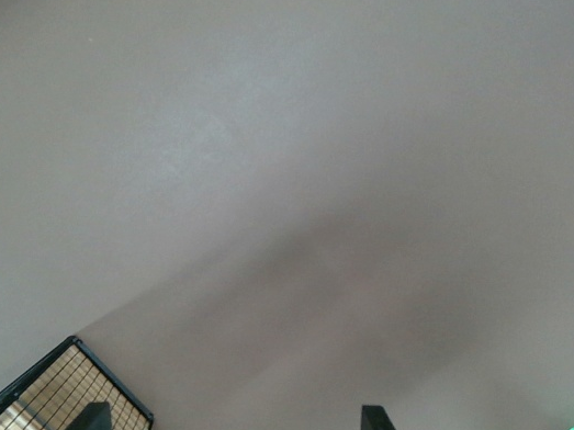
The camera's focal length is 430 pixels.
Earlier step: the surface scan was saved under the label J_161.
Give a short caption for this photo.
Mostly bare grey surface with soft shadows
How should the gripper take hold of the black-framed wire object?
Grip it gently by its dark outer rim so the thin wires don't bend.
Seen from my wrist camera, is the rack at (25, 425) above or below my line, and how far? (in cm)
12.0 centimetres down.
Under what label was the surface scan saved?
J_161
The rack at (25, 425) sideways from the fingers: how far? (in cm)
21.5 centimetres left.
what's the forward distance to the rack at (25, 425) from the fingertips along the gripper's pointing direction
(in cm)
22.2 centimetres.
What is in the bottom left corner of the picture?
A wire basket or rack
